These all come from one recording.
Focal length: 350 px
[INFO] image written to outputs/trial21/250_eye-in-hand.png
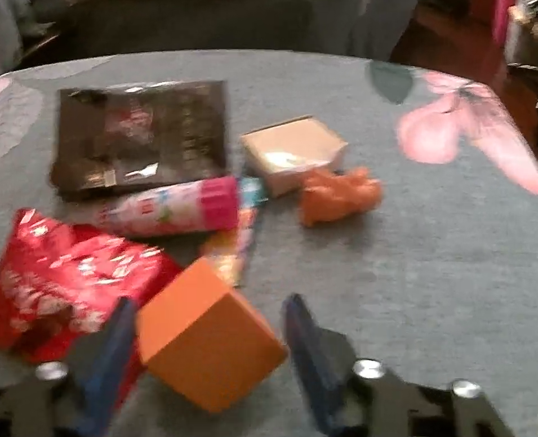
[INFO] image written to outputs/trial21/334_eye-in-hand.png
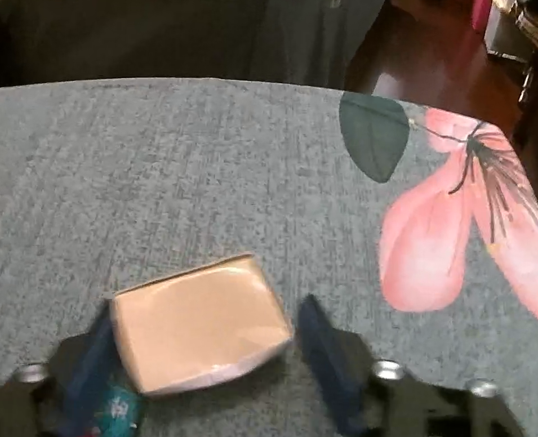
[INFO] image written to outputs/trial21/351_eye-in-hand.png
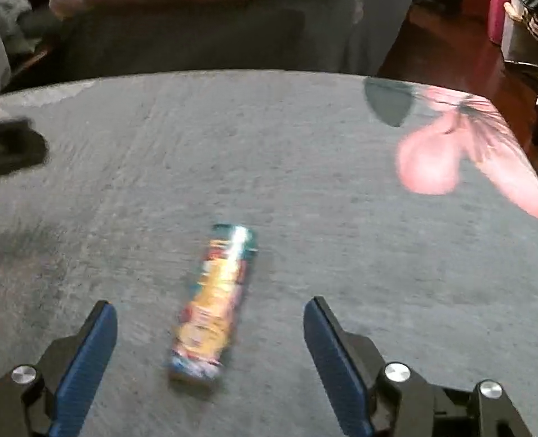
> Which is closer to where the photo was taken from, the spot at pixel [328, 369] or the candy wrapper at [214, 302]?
the spot at pixel [328, 369]
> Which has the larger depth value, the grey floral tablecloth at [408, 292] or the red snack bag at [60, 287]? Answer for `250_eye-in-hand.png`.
the grey floral tablecloth
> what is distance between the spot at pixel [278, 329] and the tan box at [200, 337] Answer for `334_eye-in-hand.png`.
2.4 cm
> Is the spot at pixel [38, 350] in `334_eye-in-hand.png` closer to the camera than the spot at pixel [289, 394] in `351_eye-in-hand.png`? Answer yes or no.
yes
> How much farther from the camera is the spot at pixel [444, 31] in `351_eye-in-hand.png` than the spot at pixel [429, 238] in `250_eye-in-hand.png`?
151.6 cm
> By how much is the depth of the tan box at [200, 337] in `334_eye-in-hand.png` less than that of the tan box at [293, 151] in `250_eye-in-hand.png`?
8.2 cm
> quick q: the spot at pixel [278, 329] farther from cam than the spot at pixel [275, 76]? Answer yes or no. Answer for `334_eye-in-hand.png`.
no
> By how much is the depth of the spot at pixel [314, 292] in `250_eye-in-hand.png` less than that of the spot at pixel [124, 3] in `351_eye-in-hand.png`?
31.3 cm
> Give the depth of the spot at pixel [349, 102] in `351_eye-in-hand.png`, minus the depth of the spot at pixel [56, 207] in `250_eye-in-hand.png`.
7.8 cm
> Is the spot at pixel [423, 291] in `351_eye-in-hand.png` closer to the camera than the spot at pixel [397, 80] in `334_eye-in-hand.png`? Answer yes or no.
yes
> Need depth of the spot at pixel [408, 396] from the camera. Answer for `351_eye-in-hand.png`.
6.8 cm
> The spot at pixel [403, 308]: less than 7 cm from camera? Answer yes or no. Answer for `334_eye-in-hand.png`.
no
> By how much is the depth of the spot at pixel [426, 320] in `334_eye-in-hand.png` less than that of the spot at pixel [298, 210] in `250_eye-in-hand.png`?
5.2 cm
